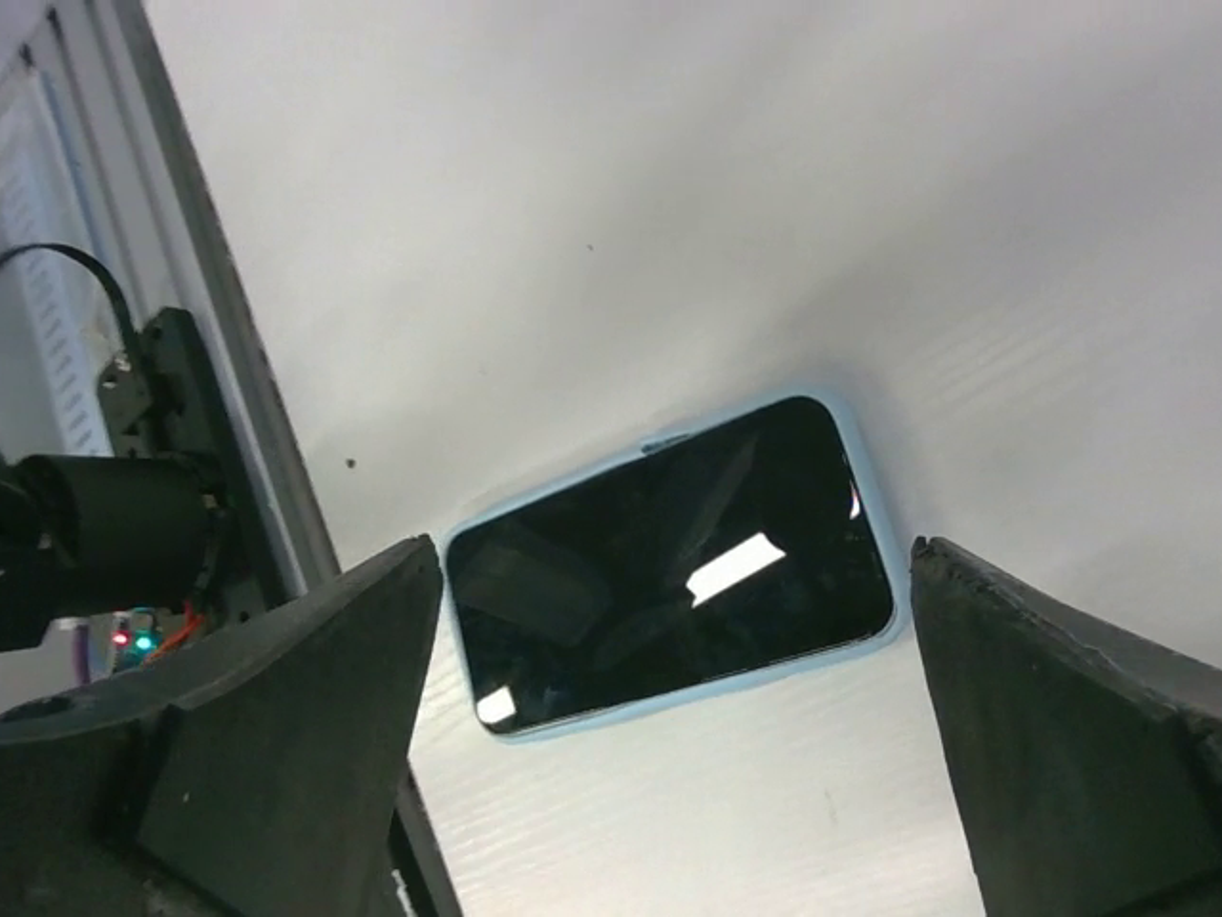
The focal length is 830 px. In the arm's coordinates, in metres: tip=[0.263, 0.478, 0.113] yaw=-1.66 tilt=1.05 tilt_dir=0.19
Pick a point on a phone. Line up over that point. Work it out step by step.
Phone: pixel (688, 574)
Where the gripper would land: (811, 550)
Gap right in the image ≈ -0.037 m
Gap up in the image ≈ -0.007 m
Image right, in the arm's axes = (cos(yaw), sin(yaw)) = (cos(-1.66), sin(-1.66)) = (-0.089, -0.996)
Image up, in the arm's axes = (-sin(yaw), cos(yaw)) = (0.996, -0.089)
Move = gap right × image right + gap up × image up = -0.037 × (-0.089, -0.996) + (-0.007) × (0.996, -0.089) = (-0.004, 0.037) m
New position = tip + move = (0.263, 0.478) + (-0.004, 0.037) = (0.259, 0.515) m
Distance to move = √((-0.004)² + 0.037²) = 0.037 m
Lined up already (within 0.02 m)? 0.037 ≥ 0.02, so no
